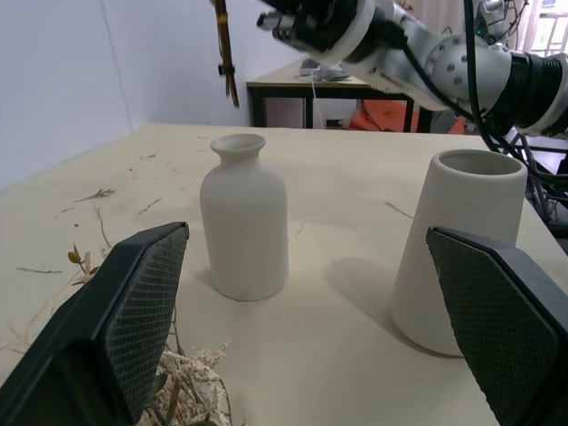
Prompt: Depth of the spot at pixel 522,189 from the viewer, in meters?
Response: Maybe 0.212 meters.

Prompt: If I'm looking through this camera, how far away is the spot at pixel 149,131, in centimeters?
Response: Depth: 87.2 centimeters.

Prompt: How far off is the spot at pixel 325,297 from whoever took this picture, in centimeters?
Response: It's roughly 32.6 centimeters from the lens.

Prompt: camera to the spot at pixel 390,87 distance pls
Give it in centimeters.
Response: Somewhere near 31.0 centimeters.

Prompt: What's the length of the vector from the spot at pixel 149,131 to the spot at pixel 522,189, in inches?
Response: Just about 32.8 inches.

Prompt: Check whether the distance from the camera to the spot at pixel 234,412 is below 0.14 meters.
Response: No

